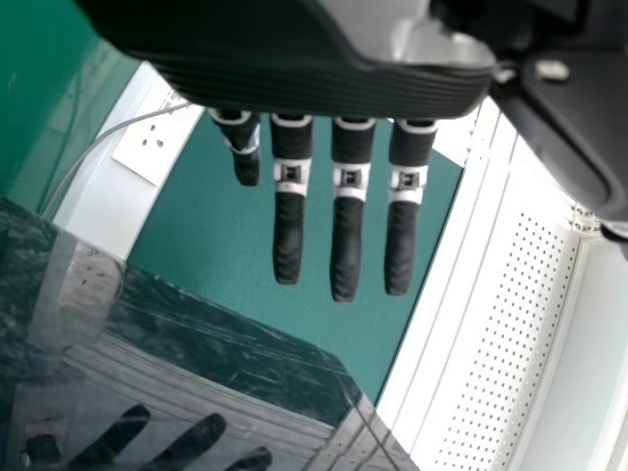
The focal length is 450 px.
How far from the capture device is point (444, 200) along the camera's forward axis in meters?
0.629

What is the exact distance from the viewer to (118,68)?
0.426 metres

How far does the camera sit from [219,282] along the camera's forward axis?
554 millimetres

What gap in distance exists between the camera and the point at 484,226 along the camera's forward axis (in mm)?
628

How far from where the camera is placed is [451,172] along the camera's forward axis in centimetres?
63.2

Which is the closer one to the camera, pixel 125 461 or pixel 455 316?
pixel 125 461

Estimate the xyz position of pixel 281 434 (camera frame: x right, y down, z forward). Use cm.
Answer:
(-1.1, 6.9, 14.7)

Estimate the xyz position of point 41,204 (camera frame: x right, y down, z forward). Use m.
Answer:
(-0.267, -0.028, 0.390)

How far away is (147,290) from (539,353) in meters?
0.610

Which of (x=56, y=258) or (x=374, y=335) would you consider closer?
(x=56, y=258)

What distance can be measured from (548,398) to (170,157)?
620 mm

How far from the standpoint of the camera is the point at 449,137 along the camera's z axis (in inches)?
24.99

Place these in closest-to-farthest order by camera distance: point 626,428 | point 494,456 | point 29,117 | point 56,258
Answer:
point 56,258 < point 29,117 < point 626,428 < point 494,456

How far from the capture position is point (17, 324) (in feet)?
0.388

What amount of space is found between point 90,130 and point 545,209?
0.636m

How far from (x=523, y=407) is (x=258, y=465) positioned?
61.9 cm

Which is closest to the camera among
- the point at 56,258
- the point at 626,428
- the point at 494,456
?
the point at 56,258

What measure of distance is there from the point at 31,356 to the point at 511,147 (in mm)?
684

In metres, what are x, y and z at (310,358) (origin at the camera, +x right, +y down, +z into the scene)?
(-0.002, 0.066, 0.234)

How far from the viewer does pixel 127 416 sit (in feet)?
0.372

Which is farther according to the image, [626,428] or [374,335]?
[374,335]

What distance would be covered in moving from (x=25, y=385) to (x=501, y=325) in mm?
631

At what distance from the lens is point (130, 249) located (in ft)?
1.691
